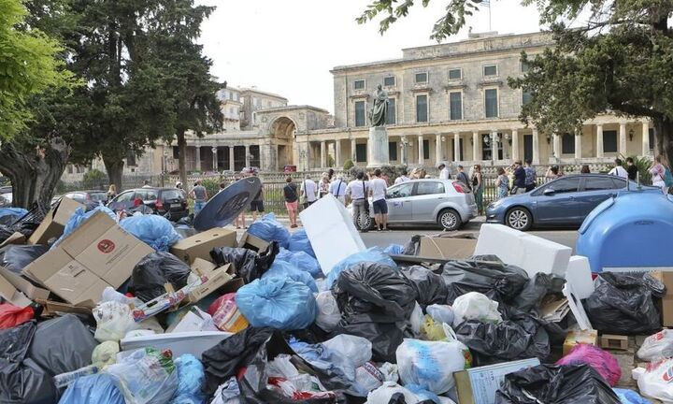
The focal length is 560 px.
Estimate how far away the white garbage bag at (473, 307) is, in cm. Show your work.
Opposite edges: (452, 310), (498, 305)
Physical span: about 34.8 cm
Span in pixels = sqrt((498 - 452)^2 + (310 - 305)^2) = 46 px
Depth = focal length * physical span / span in pixels = 560 * 34.8 / 46 = 423.7 cm
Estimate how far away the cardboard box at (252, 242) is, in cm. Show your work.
Opposite edges: (240, 237), (266, 249)
Physical span: about 31.2 cm
Span in pixels = sqrt((266 - 240)^2 + (249 - 237)^2) = 29 px
Depth = focal length * physical span / span in pixels = 560 * 31.2 / 29 = 602.5 cm
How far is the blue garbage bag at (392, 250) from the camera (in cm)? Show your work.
Opposite edges: (383, 249), (404, 249)
Physical span: about 23.7 cm
Span in pixels = 404 - 383 = 21 px
Depth = focal length * physical span / span in pixels = 560 * 23.7 / 21 = 632.0 cm
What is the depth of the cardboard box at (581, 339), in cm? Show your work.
Opposite edges: (562, 345), (598, 333)
Physical span: about 27.8 cm
Span in pixels = sqrt((598 - 562)^2 + (345 - 333)^2) = 38 px
Depth = focal length * physical span / span in pixels = 560 * 27.8 / 38 = 409.7 cm
